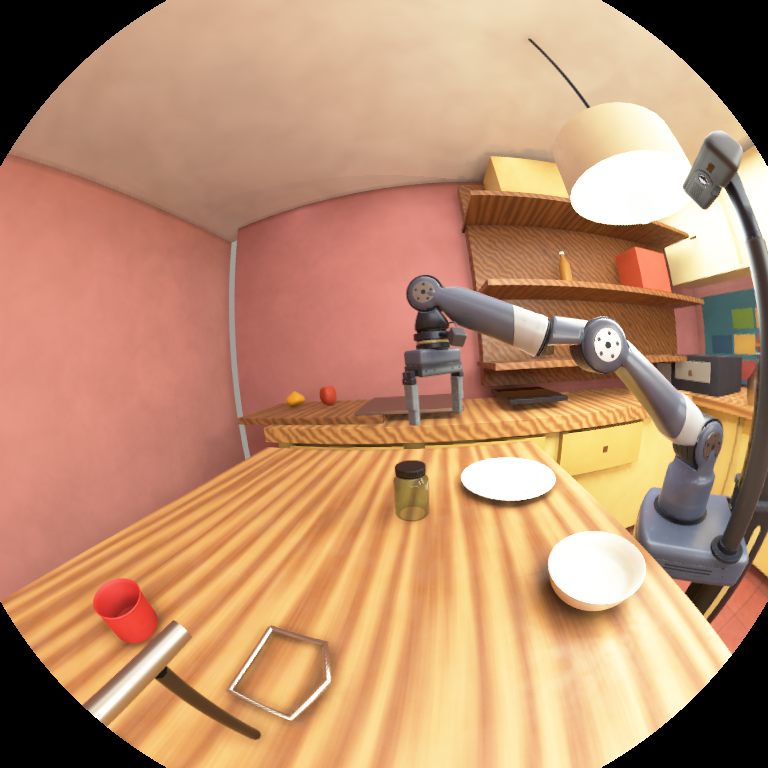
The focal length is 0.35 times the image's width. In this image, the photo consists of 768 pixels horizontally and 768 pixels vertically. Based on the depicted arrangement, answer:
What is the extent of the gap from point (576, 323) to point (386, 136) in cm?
165.1

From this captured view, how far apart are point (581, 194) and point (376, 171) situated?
1595 mm

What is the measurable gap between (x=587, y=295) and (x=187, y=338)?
117.72 inches

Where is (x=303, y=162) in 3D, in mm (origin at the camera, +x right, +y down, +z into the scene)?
(-544, -1498, 1301)

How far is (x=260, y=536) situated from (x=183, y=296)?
7.039 ft

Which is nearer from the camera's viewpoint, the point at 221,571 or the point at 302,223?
the point at 221,571

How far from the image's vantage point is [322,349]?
1.96 meters

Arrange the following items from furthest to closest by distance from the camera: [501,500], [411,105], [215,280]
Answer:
1. [215,280]
2. [411,105]
3. [501,500]

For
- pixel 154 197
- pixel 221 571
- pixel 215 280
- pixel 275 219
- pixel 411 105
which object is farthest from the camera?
pixel 215 280

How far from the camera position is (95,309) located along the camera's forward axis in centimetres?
89.5

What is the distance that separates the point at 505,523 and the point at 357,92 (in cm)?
182.8

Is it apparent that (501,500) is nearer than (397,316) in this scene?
Yes

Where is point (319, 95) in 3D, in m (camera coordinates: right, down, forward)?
(-0.327, -1.462, 0.741)

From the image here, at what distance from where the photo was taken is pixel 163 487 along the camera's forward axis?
4.543 feet

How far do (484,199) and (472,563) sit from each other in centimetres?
167.2

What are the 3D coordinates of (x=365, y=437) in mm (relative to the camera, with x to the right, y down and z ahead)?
(-87, 253, 1238)

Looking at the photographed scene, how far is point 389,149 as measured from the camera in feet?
4.16

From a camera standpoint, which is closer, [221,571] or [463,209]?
[221,571]

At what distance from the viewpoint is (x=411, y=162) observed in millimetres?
1416

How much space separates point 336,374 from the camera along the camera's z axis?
1963mm

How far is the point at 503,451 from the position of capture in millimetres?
841

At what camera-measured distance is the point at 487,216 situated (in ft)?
4.63

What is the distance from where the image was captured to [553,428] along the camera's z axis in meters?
1.08
